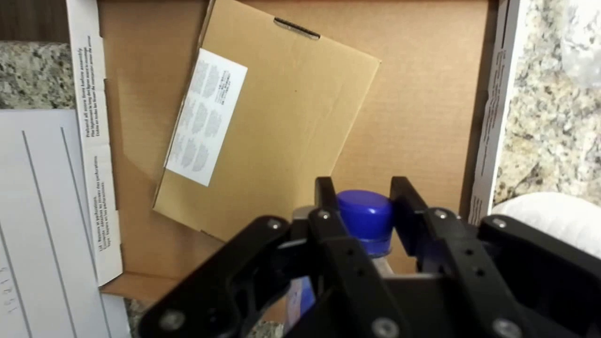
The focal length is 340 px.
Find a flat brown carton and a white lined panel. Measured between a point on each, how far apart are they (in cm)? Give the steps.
Flat brown carton: pixel (281, 107), depth ≈ 32.3 cm
White lined panel: pixel (42, 225), depth ≈ 33.7 cm
Gap across the image ≈ 26.1 cm
Depth gap = 33.7 − 32.3 = 1.4 cm
Total distance = √(gap across the image² + depth gap²) = √(26.1² + 1.4²) = 26.1 cm
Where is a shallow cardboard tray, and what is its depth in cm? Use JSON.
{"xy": [422, 107], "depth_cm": 32.6}
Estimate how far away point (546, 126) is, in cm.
31.4
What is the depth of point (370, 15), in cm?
31.6
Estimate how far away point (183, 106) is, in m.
0.340
